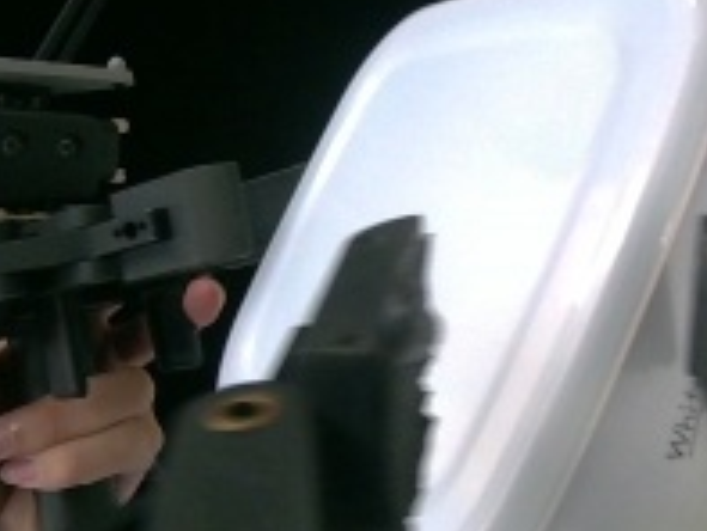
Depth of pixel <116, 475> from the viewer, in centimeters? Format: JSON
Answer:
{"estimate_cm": 27.3}
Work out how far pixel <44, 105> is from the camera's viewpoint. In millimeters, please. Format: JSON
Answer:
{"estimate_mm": 279}
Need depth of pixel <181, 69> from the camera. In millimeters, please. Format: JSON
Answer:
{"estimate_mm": 1156}
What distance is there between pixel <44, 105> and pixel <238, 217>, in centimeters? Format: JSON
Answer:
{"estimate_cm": 11.2}
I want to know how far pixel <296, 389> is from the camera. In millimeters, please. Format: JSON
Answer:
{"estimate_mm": 75}
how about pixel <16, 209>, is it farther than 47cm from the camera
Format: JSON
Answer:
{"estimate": false}
